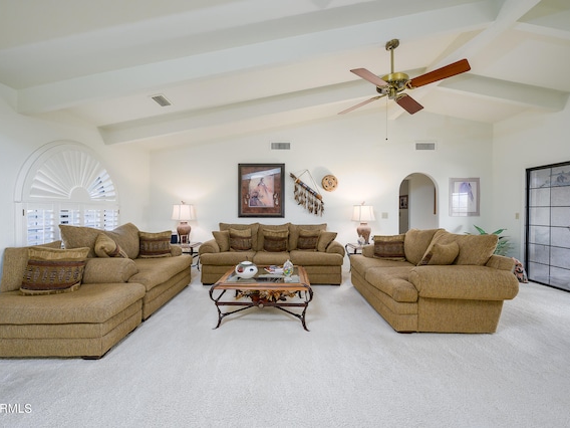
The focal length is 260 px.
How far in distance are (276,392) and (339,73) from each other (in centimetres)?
385

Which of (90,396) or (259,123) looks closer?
(90,396)

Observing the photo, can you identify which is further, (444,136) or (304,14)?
(444,136)

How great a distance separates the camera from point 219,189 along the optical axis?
18.1 ft

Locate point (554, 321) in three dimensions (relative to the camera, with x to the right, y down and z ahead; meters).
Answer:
(3.01, 1.20, 2.94)

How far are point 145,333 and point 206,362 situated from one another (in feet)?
2.93

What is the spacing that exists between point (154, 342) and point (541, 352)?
344 centimetres

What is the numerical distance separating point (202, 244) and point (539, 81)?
5.84 metres

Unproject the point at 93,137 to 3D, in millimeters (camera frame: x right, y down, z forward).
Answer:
(-3045, -1222, 4013)

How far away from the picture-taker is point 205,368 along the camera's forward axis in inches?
77.3

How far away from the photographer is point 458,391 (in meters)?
1.77

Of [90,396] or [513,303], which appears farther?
[513,303]

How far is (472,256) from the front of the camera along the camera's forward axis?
9.22 feet

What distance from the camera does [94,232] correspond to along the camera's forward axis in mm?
3214

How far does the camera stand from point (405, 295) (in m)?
2.52

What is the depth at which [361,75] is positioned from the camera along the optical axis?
2518 millimetres

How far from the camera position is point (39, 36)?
211 cm

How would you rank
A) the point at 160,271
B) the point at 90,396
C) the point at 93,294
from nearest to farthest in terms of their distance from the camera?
the point at 90,396 → the point at 93,294 → the point at 160,271

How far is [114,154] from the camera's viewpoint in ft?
14.7

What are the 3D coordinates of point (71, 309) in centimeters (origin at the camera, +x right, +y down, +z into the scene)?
(-169, 76, 200)

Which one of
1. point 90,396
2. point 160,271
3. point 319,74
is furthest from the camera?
point 319,74

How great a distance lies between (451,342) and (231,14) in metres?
3.57

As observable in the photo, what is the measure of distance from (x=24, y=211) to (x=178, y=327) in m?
2.25
